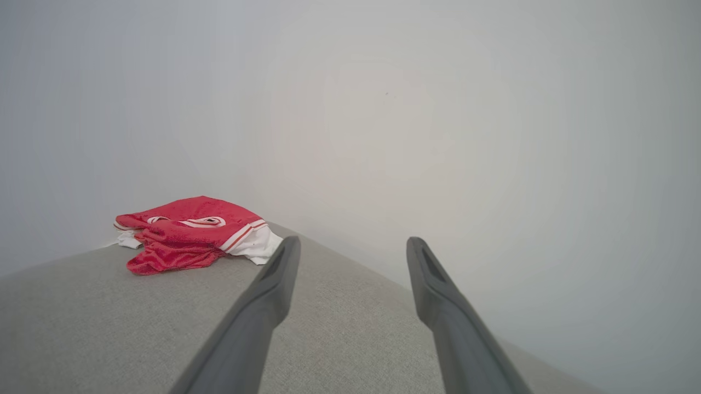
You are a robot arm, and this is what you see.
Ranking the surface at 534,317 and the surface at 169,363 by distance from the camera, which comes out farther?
the surface at 534,317

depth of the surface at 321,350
around 300 millimeters

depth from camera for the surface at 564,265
around 468 millimeters

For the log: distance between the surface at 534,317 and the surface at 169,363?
around 593 millimeters

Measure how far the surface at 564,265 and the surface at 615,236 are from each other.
around 88 millimeters

